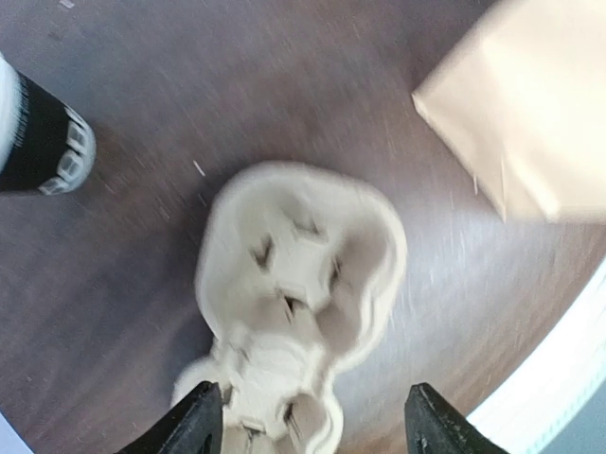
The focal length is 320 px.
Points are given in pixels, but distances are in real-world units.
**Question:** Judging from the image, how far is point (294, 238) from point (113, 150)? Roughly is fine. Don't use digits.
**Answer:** six inches

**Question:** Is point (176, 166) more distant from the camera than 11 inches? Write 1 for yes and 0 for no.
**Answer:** 0

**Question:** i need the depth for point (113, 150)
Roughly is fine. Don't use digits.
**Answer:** eight inches

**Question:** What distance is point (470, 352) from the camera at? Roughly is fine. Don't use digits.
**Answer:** eight inches

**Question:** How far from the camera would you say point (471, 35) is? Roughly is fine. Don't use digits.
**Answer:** eight inches

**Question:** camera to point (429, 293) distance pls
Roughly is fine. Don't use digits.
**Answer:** eight inches

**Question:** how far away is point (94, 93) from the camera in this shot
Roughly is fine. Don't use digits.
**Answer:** seven inches

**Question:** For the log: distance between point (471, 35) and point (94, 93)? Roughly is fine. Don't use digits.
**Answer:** twelve inches

